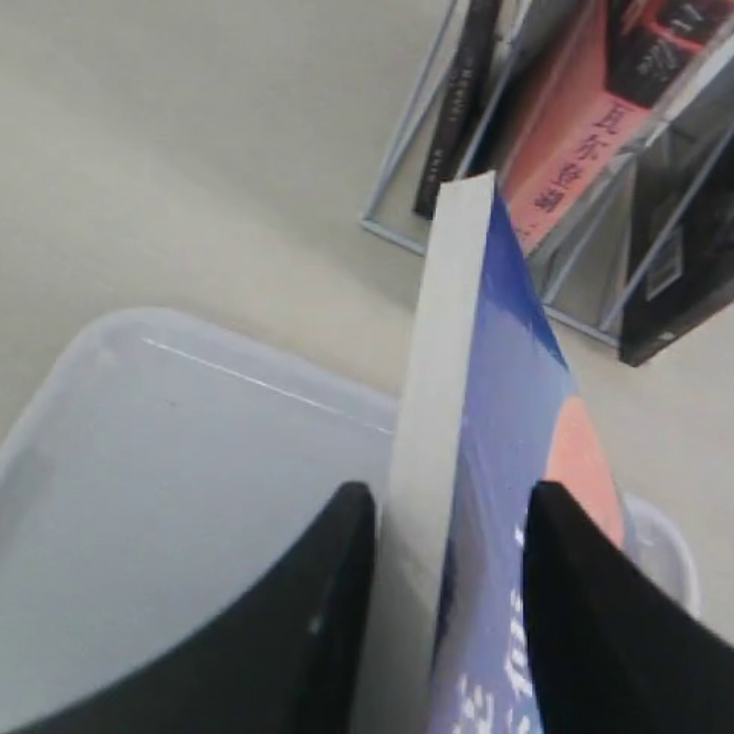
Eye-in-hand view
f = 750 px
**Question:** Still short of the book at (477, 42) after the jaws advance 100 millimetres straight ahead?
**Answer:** yes

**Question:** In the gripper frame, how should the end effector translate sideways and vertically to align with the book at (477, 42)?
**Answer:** right: 10 millimetres, then up: 76 millimetres

